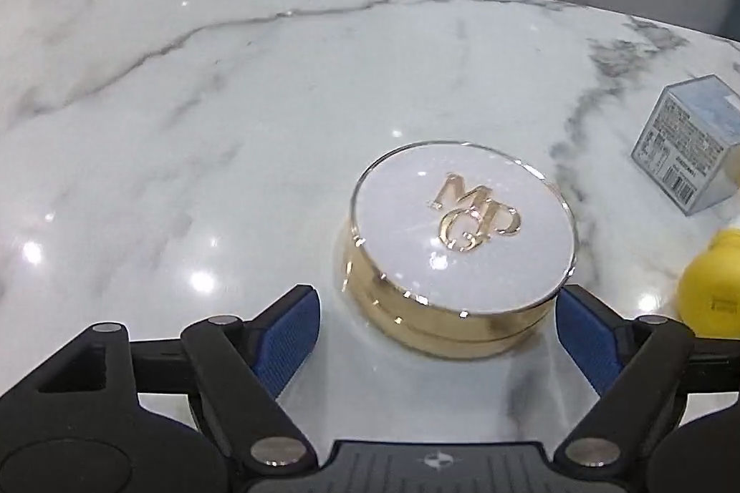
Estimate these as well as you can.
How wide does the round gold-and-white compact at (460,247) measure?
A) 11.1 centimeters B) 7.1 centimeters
B
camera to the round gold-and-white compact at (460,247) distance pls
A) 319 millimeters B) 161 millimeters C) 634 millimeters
B
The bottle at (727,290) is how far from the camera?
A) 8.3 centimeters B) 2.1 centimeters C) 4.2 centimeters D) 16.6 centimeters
D
